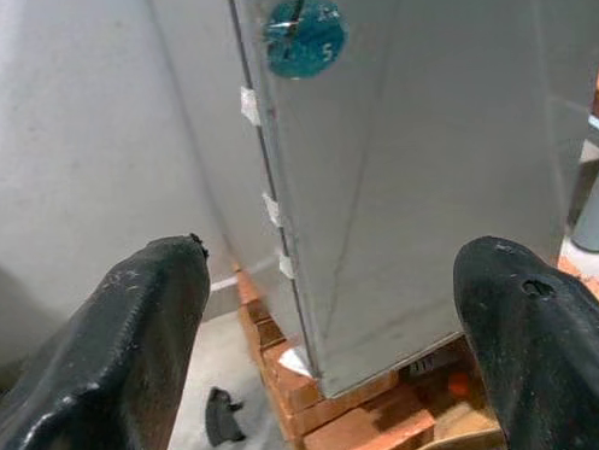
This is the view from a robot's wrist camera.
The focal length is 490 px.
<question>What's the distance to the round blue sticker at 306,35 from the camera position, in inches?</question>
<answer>Roughly 16.0 in.</answer>
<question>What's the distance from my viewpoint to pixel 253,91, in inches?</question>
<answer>Roughly 17.3 in.</answer>
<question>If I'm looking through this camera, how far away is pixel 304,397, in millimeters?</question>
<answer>Roughly 763 mm.</answer>
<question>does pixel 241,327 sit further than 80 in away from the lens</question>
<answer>No.</answer>
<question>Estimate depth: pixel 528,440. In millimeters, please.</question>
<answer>Roughly 72 mm.</answer>
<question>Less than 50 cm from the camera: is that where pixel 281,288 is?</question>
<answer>No.</answer>
